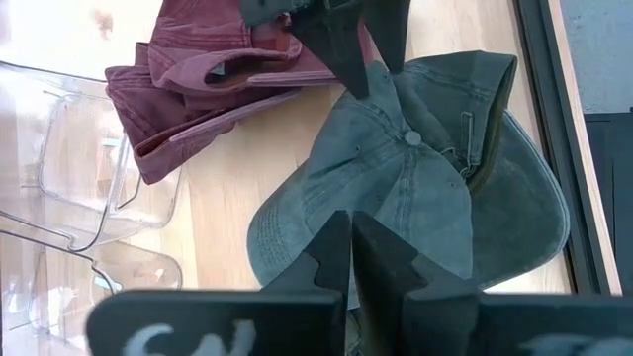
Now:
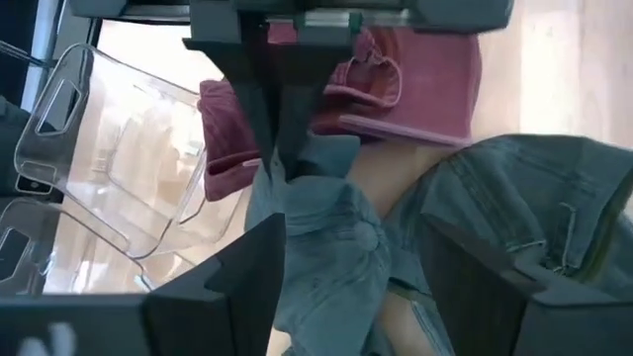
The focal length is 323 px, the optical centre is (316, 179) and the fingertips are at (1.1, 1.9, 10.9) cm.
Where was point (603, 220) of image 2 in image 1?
[493, 119]
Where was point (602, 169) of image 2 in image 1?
[488, 76]
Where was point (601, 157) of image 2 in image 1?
[487, 65]
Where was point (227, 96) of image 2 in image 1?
[136, 78]
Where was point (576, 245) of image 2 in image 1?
[475, 146]
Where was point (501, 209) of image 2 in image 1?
[417, 127]
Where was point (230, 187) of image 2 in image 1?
[166, 165]
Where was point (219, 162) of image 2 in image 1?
[145, 144]
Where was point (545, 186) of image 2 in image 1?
[451, 100]
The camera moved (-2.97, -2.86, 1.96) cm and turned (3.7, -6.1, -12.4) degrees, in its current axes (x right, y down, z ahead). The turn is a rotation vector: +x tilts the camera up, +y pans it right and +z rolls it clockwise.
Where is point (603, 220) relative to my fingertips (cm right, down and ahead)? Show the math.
In image 1: (493, 119)
Lens distortion: small
Corrected for the turn = (493, 119) rotated by (-3.7, 6.1, 12.4) degrees = (546, 182)
Shift in x = 546 − 603 = -57 px
Pixels from centre = 546 − 316 = 230 px
Depth = (focal length × move right − pixels from centre × move ahead) ÷ shift = (323 × (-2.97) − 230 × 1.96) ÷ (-57) = (-959.31 − 450.8) ÷ (-57) = -1410.11 ÷ (-57) = 24.7 cm
Right of the camera ≈ 22.3 cm
Down from the camera ≈ 3.1 cm
From the fingertips = (right, down, depth) − fingertips = (22.3, 3.1, 24.7) − (1.1, 1.9, 10.9) = (21.2, 1.2, 13.8) cm
Is that point where the fingertips would close? no
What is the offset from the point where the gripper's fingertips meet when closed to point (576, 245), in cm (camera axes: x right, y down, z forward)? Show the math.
In image 1: (475, 146)
Lens distortion: small
Corrected for the turn = (475, 146) rotated by (-3.7, 6.1, 12.4) degrees = (521, 206)
Shift in x = 521 − 576 = -55 px
Pixels from centre = 521 − 316 = 205 px
Depth = (focal length × move right − pixels from centre × move ahead) ÷ shift = (323 × (-2.97) − 205 × 1.96) ÷ (-55) = (-959.31 − 401.8) ÷ (-55) = -1361.11 ÷ (-55) = 24.7 cm
Right of the camera ≈ 20.1 cm
Down from the camera ≈ 5.1 cm
From the fingertips = (right, down, depth) − fingertips = (20.1, 5.1, 24.7) − (1.1, 1.9, 10.9) = (19.0, 3.2, 13.8) cm
Is that point where the fingertips would close? no
